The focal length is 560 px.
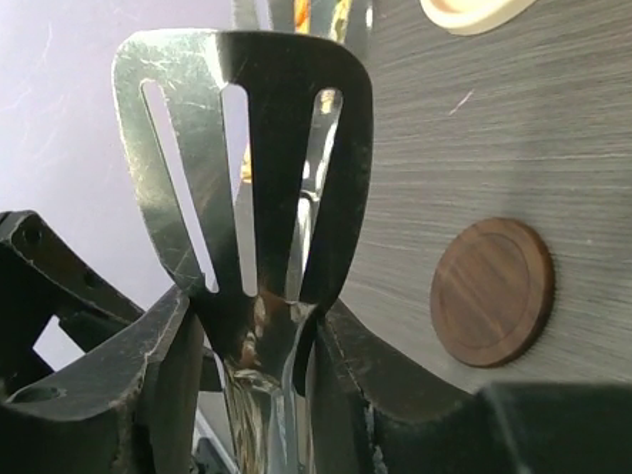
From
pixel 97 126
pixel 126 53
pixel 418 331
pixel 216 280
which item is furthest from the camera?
pixel 97 126

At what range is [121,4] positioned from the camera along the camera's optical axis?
75.6 cm

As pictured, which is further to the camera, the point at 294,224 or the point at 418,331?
the point at 418,331

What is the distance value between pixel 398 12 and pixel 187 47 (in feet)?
1.542

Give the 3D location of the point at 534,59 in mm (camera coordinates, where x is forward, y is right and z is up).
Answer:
(358, 135, 111)

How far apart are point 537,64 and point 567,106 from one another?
0.139ft

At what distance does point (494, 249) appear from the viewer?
1.121 ft

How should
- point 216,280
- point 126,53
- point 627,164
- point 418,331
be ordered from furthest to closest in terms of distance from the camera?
point 418,331, point 627,164, point 216,280, point 126,53

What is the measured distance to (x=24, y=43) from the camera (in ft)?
2.320

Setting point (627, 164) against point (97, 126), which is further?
point (97, 126)

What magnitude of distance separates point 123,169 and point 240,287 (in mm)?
731

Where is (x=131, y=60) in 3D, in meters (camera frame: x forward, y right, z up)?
(0.093, -0.032, 0.030)

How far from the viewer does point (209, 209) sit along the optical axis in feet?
0.342

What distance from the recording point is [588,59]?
1.061 ft

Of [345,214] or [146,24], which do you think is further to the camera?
[146,24]

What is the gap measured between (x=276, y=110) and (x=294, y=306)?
0.040m

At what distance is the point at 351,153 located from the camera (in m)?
0.100

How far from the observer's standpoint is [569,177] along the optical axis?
314mm

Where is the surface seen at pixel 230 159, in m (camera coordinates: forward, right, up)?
(0.100, -0.016, 0.014)

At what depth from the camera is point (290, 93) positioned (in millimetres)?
94

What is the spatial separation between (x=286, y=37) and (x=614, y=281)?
24.5 centimetres

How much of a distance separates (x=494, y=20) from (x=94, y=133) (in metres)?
0.572

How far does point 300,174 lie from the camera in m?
0.100
